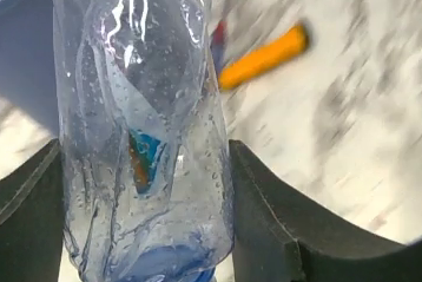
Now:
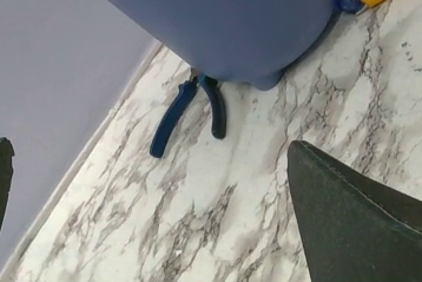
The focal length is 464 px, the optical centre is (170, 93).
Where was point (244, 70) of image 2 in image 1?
hidden
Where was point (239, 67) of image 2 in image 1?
hidden
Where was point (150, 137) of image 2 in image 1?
hidden
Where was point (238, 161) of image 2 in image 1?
hidden
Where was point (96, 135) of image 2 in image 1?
out of view
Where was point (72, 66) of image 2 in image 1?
out of view
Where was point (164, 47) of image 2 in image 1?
[17, 106]
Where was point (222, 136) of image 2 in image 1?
hidden
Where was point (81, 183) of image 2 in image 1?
out of view
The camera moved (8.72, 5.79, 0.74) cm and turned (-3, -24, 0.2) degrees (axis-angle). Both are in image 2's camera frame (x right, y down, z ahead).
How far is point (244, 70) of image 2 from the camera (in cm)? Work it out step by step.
Match in image 1: hidden, so can't triangulate
Estimated depth ≈ 50.0 cm
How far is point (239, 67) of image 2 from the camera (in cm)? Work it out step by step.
Match in image 1: hidden, so can't triangulate
Estimated depth ≈ 49.7 cm
